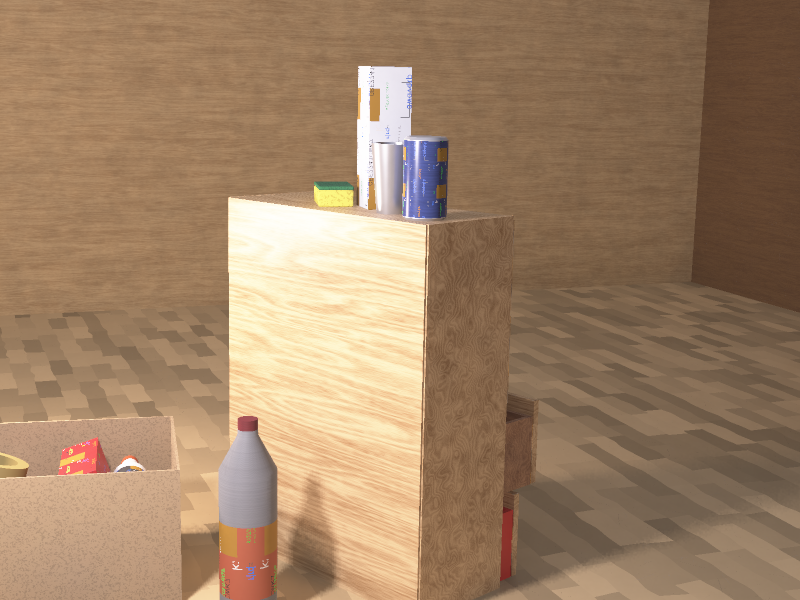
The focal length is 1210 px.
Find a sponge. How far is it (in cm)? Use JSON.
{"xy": [334, 194], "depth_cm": 193.6}
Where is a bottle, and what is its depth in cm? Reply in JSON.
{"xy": [247, 518], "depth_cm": 179.0}
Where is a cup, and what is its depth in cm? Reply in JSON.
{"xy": [388, 176], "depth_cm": 183.5}
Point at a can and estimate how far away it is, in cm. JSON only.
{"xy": [425, 178], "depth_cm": 176.0}
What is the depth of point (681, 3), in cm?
475.4
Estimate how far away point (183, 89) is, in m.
4.124
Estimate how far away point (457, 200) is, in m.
4.562
